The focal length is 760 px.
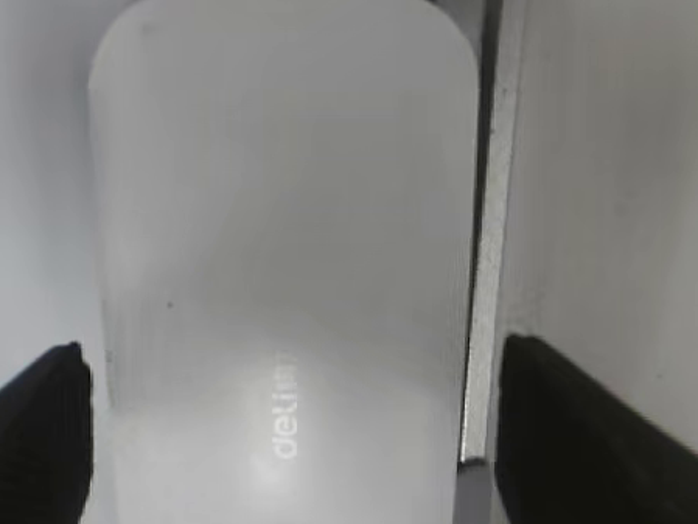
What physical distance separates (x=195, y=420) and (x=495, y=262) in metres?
0.074

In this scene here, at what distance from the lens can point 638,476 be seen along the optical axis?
85 millimetres

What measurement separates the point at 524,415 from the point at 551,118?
0.076 metres

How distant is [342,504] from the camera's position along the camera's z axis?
14.3 centimetres

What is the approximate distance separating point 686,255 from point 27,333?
14.8 centimetres

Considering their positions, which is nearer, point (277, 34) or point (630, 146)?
point (277, 34)

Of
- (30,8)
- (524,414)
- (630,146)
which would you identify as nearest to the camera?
(524,414)

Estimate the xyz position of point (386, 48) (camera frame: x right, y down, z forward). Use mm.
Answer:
(6, -34, 122)

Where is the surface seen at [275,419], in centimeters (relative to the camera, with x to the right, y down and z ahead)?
(-1.3, 2.8, 13.5)

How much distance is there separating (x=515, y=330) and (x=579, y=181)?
0.037m

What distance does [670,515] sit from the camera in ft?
0.254

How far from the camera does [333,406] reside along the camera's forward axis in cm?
13.7

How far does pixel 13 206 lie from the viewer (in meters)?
0.153

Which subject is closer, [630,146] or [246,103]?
[246,103]

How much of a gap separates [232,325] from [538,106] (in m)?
0.081

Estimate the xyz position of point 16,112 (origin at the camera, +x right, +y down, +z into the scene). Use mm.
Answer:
(-66, -30, 147)

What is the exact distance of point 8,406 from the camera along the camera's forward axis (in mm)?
93

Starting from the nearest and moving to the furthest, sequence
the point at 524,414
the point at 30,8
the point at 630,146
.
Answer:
the point at 524,414, the point at 30,8, the point at 630,146

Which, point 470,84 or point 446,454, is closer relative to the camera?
point 470,84

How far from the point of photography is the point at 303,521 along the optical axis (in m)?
0.143

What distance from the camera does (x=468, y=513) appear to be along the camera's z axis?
7.20 inches

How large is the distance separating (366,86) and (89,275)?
76 mm

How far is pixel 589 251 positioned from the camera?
17.6 cm
